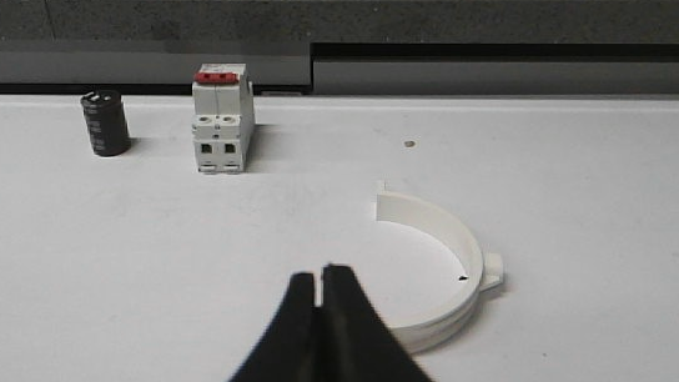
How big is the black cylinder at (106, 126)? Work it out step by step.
True span ~ 5.3 cm
Edge pixels: (99, 89), (113, 155)
Span in pixels = sqrt((113 - 99)**2 + (155 - 89)**2) = 67 px
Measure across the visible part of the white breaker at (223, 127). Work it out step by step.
True span ~ 8.2 cm
Edge pixels: (223, 64), (223, 171)
Span in pixels = 171 - 64 = 107 px
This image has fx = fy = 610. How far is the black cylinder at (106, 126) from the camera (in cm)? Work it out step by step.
Distance from the camera = focal length * true span / span in pixels = 610 * 5.3 / 67 = 48.3 cm
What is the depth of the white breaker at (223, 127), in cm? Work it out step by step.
Distance from the camera = focal length * true span / span in pixels = 610 * 8.2 / 107 = 46.7 cm
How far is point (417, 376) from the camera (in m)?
0.078
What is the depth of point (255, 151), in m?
0.499
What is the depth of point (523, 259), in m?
0.383
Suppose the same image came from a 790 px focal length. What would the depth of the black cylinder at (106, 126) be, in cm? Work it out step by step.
Distance from the camera = focal length * true span / span in pixels = 790 * 5.3 / 67 = 62.5 cm
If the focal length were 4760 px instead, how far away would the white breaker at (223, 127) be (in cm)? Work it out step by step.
Distance from the camera = focal length * true span / span in pixels = 4760 * 8.2 / 107 = 364.8 cm
